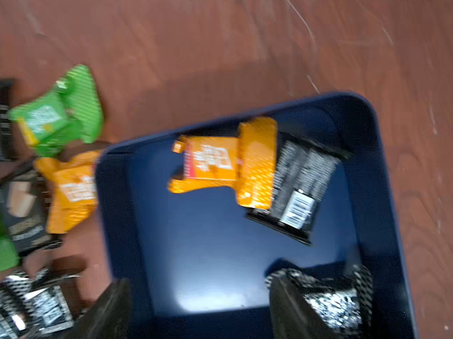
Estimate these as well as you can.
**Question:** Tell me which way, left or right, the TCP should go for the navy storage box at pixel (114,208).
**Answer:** left

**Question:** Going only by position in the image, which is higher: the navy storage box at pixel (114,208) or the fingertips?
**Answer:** the navy storage box at pixel (114,208)

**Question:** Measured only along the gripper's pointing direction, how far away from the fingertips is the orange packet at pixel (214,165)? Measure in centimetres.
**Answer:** 9.9 cm

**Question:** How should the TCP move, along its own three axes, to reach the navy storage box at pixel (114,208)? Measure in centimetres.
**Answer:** 7.3 cm to the left, 2.8 cm down, 9.0 cm forward

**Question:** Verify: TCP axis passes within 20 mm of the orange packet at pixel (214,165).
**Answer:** yes

